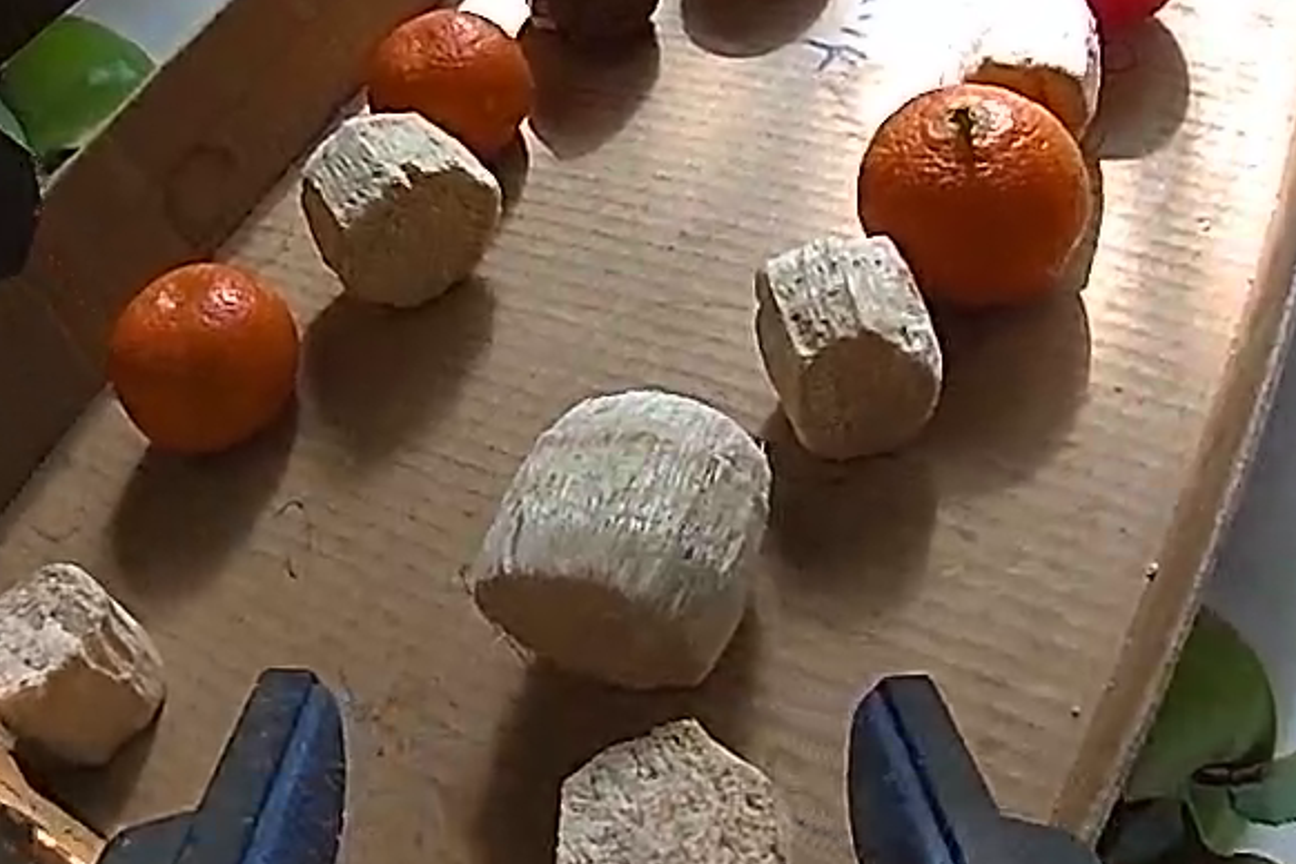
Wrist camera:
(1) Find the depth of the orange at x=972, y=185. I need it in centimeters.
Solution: 18.8 centimeters
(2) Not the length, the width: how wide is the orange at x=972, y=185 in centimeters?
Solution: 3.4 centimeters
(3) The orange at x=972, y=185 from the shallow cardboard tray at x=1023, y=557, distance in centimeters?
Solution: 5.3 centimeters
